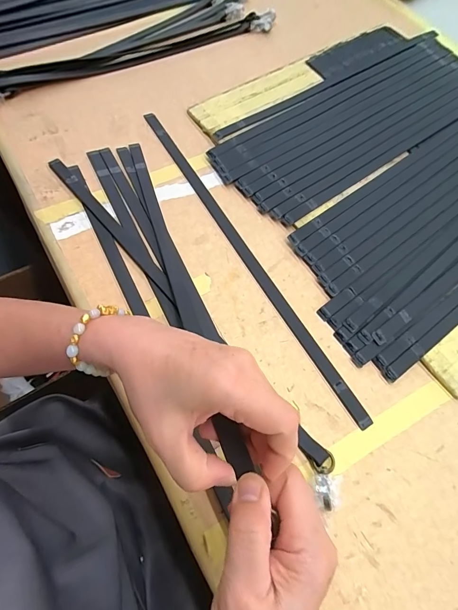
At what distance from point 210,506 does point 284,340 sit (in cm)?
17.8

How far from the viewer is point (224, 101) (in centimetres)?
52.0

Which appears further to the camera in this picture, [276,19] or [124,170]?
[276,19]

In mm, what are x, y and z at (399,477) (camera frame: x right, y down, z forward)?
(165, 166, 322)

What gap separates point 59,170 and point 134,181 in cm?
9.5

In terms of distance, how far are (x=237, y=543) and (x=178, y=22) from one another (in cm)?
78.4

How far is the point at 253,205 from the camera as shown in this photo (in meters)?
0.450

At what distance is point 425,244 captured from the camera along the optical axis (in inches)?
16.73

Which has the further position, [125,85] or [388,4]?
[388,4]

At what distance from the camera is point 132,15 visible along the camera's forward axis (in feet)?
1.962

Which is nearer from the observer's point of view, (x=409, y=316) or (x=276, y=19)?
(x=409, y=316)

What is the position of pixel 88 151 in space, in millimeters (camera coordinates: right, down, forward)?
(-192, -210, 457)

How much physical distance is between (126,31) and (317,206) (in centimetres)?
47.8

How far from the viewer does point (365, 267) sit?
40.9 cm

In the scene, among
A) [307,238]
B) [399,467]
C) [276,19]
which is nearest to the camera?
[399,467]

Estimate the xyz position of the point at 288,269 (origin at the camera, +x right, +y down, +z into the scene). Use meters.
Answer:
(0.074, -0.044, 0.412)

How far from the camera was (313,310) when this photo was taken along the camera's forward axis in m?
0.392

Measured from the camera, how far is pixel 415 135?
0.507 m

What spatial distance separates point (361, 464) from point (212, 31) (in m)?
0.736

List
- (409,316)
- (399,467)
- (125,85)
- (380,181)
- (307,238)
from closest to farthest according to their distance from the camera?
(399,467) → (409,316) → (307,238) → (380,181) → (125,85)

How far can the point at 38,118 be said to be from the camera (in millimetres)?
476

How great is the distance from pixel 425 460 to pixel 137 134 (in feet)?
1.782

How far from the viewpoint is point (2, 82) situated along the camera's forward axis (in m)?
0.478
